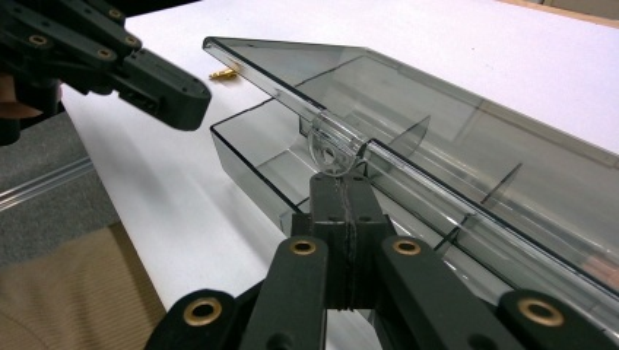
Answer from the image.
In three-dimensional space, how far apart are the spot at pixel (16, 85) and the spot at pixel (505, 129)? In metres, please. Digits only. 0.235
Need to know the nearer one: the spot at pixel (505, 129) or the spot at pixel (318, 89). spot at pixel (505, 129)
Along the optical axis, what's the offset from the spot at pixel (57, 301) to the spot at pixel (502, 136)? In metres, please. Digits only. -0.046
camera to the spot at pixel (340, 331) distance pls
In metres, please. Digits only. 0.137
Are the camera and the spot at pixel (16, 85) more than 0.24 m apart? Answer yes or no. No
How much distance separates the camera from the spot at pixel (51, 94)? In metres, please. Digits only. 0.143
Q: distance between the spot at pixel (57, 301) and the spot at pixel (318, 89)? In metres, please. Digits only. 0.231
